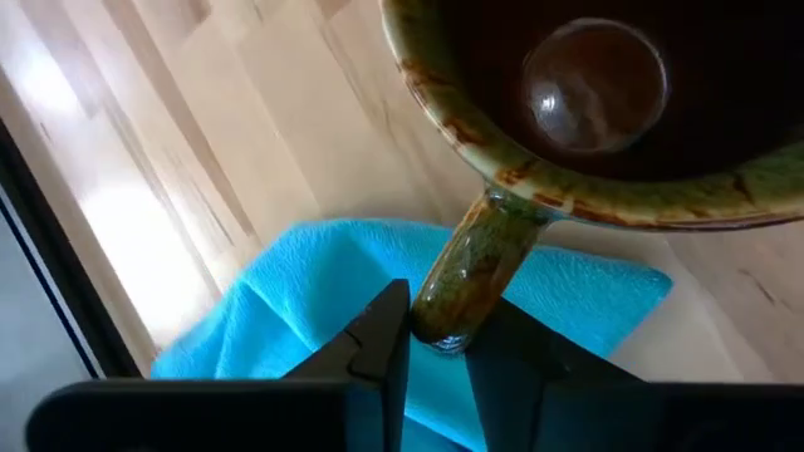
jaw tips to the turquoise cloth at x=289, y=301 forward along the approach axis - 6.1 centimetres
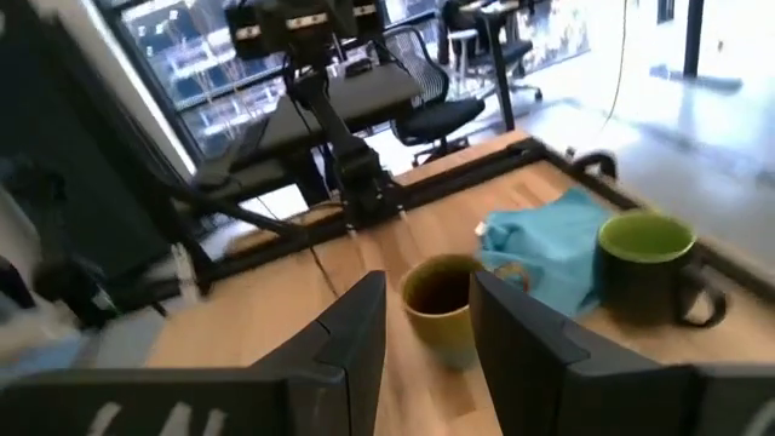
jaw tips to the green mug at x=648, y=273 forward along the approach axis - 24.1 centimetres
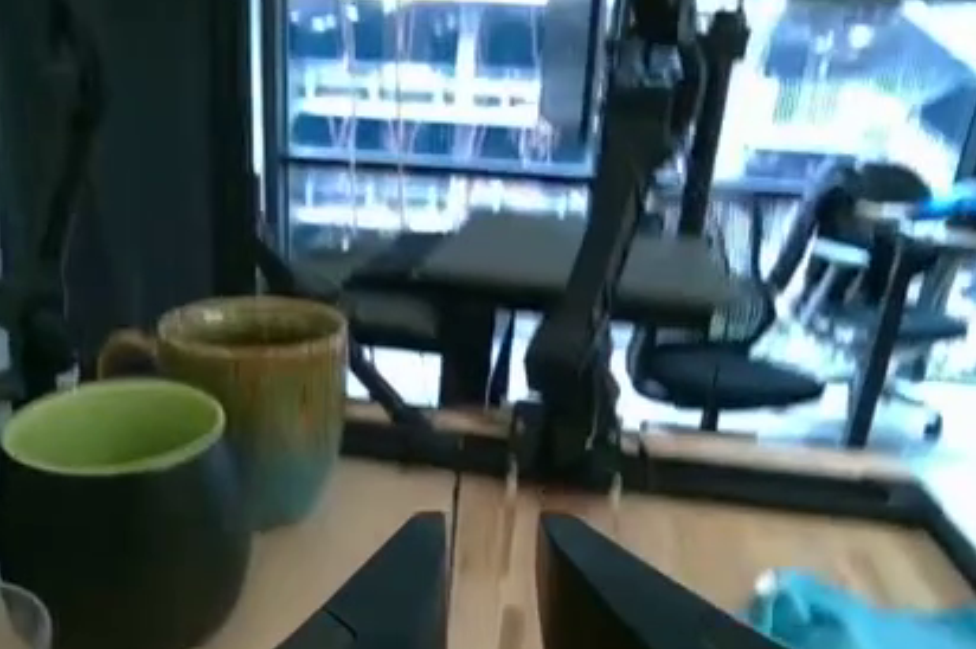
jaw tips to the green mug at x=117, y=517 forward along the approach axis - 15.0 centimetres
